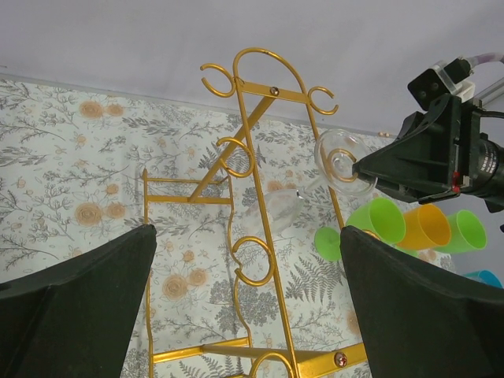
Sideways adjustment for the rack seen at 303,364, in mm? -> right: 35 mm
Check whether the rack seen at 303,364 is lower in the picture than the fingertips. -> yes
